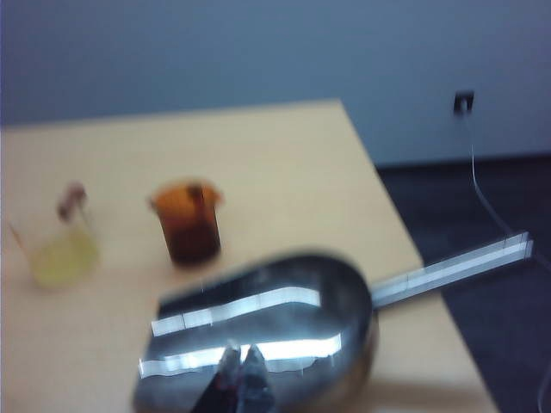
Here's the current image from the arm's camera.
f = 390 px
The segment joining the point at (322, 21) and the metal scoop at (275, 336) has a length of 57.2 inches.
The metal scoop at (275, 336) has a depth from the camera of 10.8 inches.
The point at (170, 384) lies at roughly 10.2 inches from the camera.
